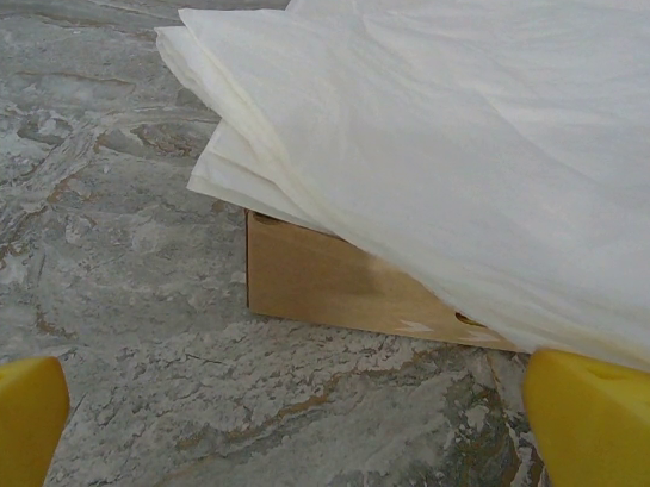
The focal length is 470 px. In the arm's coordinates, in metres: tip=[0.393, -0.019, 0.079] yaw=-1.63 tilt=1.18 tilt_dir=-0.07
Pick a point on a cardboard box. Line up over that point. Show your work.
Cardboard box: at (338, 279)
Spot straight below the gripper: (290, 457)
Offset right in the picture ≈ 0.014 m
Offset up in the picture ≈ 0.040 m
Picture right, in the arm's axes = (cos(yaw), sin(yaw)) = (cos(-1.63), sin(-1.63)) = (-0.059, -0.998)
Picture up, in the arm's axes = (-sin(yaw), cos(yaw)) = (0.998, -0.059)
Move = offset right × picture right + offset up × picture up = 0.014 × (-0.059, -0.998) + 0.040 × (0.998, -0.059) = (0.039, -0.016) m
Target = tip + move = (0.393, -0.019) + (0.039, -0.016) = (0.432, -0.035) m
Distance to move = √(0.039² + (-0.016)²) = 0.042 m
Lined up already (within 0.02 m)? 0.042 ≥ 0.02, so no
